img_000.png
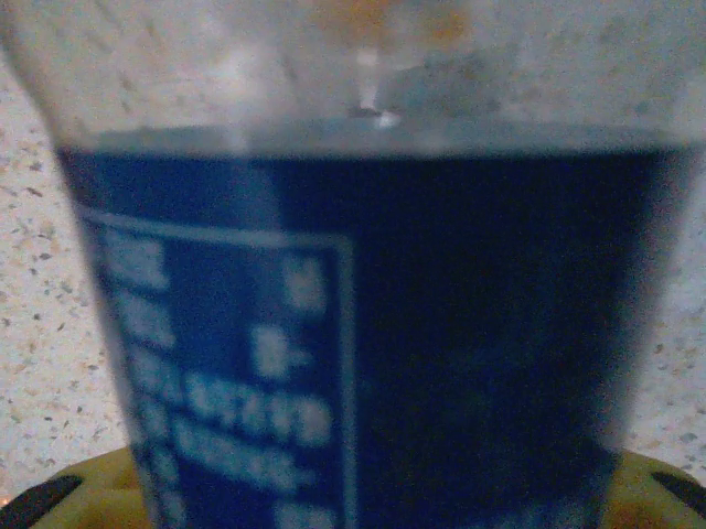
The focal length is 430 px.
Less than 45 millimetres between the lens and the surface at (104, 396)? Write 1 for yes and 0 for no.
0
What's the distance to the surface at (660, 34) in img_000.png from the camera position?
~68 millimetres
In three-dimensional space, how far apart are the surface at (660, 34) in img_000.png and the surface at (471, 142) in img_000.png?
~33 millimetres
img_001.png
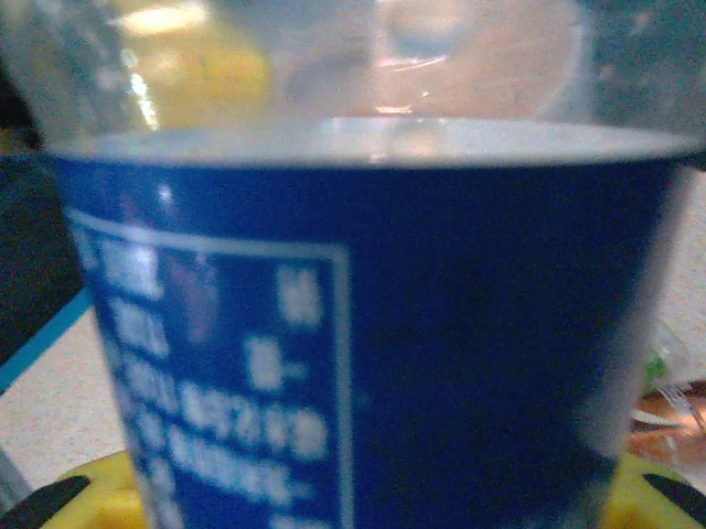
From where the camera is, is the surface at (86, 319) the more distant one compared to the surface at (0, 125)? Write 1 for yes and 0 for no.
1
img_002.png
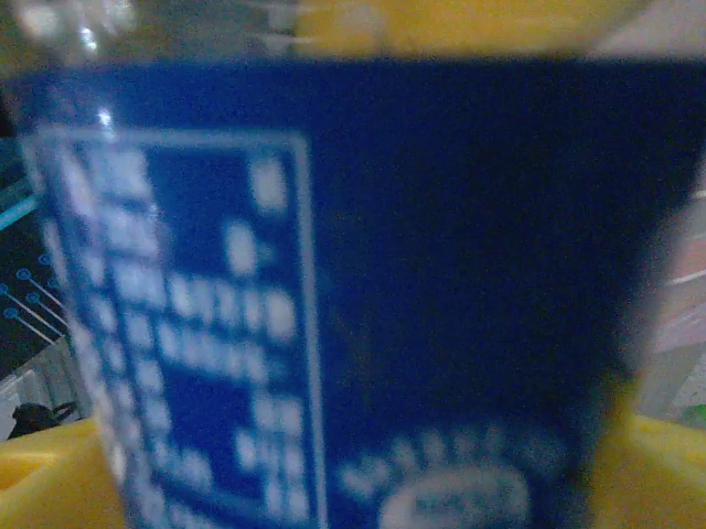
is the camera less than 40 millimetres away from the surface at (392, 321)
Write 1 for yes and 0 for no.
0
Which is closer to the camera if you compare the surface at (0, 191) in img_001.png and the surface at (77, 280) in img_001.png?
the surface at (0, 191) in img_001.png
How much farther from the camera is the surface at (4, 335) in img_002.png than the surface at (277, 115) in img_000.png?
595 millimetres
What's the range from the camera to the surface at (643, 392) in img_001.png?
~342 millimetres
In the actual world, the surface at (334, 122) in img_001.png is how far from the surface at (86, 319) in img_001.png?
~682 millimetres
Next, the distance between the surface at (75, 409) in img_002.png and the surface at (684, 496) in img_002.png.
~628 millimetres
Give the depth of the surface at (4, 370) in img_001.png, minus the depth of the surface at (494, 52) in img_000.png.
620 millimetres
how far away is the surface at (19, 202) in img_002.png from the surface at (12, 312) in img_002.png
~179 millimetres
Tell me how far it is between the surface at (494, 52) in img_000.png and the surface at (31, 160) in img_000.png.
~94 millimetres
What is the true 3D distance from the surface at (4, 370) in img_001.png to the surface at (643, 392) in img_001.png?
~874 millimetres
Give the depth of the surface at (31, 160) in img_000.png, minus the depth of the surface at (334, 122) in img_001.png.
-91 millimetres
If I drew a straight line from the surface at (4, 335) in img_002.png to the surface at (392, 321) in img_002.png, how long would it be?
~840 millimetres
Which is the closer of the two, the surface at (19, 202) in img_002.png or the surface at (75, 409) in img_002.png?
the surface at (75, 409) in img_002.png
